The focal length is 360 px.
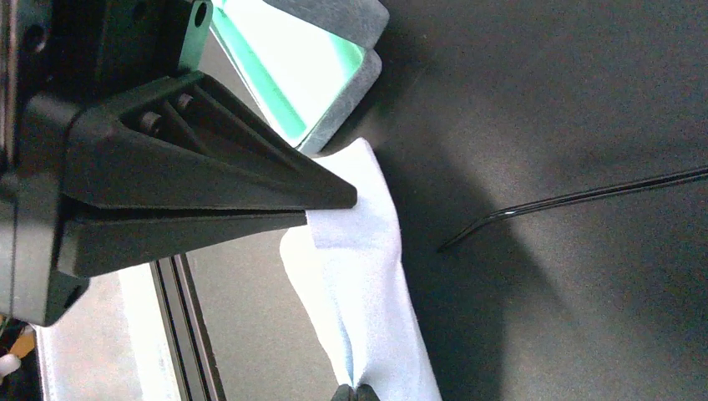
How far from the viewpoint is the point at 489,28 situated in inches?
5.77

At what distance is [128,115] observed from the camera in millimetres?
79

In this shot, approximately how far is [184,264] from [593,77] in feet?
0.990

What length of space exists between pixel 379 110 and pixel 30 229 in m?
0.143

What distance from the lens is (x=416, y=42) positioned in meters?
0.167

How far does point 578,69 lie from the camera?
0.127 meters

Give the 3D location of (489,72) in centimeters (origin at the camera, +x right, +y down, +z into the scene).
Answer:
(5.7, -5.3, 14.7)

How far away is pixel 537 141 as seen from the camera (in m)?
0.136

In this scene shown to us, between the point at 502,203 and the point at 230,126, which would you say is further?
the point at 502,203

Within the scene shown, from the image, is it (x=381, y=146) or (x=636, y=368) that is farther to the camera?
(x=381, y=146)

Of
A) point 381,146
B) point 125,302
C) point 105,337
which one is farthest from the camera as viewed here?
point 105,337

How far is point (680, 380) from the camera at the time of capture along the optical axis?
0.111 m

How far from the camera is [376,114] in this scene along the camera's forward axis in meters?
0.181

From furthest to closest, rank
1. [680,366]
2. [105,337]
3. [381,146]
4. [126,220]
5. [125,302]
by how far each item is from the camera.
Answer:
[105,337] → [125,302] → [381,146] → [680,366] → [126,220]

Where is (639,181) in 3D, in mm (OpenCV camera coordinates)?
(94, -7, 116)

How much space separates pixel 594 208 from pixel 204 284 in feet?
0.856

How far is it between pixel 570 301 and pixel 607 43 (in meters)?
0.090

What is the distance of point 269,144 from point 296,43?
0.395 feet

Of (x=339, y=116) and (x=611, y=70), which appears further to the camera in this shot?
(x=339, y=116)

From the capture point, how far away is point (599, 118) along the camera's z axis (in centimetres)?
12.3

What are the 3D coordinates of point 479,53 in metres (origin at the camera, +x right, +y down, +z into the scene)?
(0.054, -0.062, 0.149)

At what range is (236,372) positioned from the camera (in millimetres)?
255

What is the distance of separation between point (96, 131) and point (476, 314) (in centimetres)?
14.3
